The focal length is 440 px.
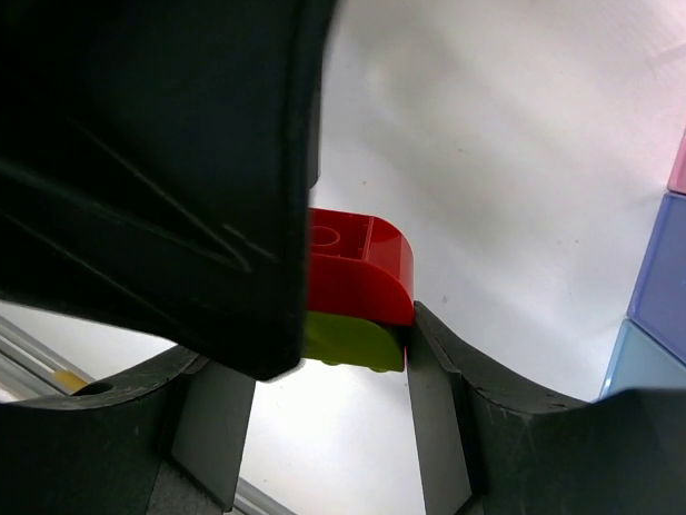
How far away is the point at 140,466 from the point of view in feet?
0.215

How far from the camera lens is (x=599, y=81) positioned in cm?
21.5

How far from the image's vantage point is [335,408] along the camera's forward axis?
0.287 m

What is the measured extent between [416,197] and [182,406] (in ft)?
0.609

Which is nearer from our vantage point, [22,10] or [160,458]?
[22,10]

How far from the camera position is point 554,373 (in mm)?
265

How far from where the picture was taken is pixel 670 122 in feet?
0.713

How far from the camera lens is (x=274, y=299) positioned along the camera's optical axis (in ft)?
0.253

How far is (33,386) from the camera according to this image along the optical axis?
30.4cm

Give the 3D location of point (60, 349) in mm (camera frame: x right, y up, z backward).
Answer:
(-191, -62, -296)

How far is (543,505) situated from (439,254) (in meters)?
0.204

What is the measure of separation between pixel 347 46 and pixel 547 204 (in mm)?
136

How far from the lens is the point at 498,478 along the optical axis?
6.0cm

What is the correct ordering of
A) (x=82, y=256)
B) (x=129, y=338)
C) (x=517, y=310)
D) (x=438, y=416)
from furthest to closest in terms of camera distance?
1. (x=129, y=338)
2. (x=517, y=310)
3. (x=438, y=416)
4. (x=82, y=256)

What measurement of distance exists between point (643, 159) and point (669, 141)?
15 millimetres

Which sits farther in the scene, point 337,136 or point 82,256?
point 337,136

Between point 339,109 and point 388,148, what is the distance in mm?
33

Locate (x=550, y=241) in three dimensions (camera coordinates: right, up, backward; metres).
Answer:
(0.116, 0.009, -0.241)

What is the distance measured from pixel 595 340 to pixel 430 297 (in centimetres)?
10.2

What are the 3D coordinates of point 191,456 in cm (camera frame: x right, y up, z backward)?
(-3.0, -3.9, -8.6)

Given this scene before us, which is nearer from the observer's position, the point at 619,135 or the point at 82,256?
the point at 82,256

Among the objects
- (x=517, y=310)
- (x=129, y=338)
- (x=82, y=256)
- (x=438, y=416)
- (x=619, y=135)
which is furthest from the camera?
(x=129, y=338)

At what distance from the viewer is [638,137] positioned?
8.69 inches
